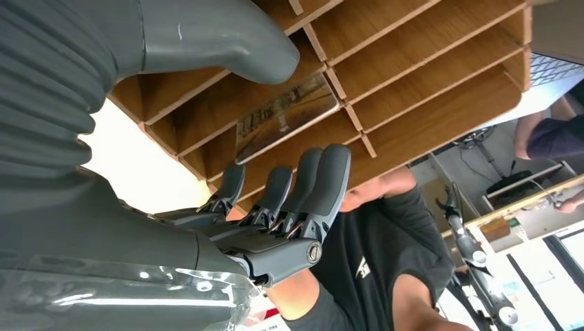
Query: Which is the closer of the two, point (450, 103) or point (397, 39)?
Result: Point (397, 39)
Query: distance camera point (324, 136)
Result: 190mm
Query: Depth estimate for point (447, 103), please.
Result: 192mm
